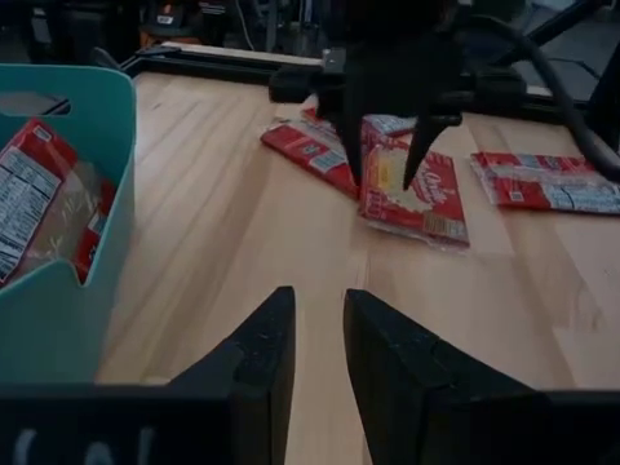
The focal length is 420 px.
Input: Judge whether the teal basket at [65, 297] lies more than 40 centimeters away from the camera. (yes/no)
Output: No
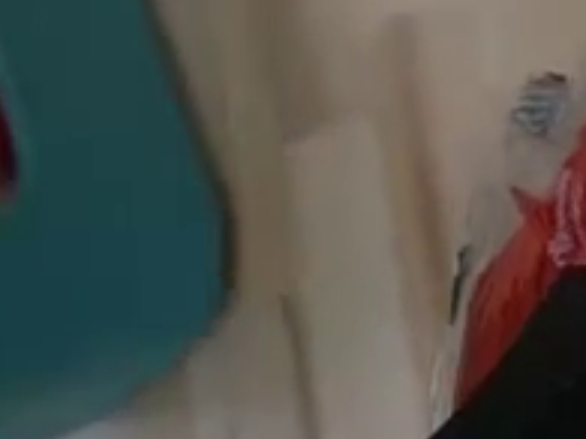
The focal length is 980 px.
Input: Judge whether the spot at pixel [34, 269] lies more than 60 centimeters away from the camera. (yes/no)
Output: No
